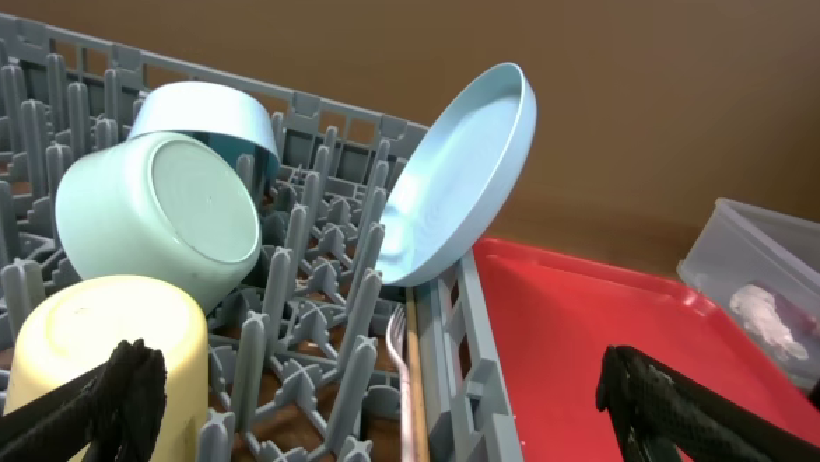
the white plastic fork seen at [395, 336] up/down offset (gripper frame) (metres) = 0.144 down
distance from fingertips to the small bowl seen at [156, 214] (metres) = 0.173
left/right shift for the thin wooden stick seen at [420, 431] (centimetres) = 1.9 right
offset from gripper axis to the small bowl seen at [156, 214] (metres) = 0.113 left, 0.027 down
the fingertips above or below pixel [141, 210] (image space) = below
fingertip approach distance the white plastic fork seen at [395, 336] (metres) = 0.174
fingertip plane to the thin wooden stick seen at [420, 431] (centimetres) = 9.5
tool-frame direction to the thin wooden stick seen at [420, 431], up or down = down
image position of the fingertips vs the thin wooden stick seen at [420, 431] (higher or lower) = higher
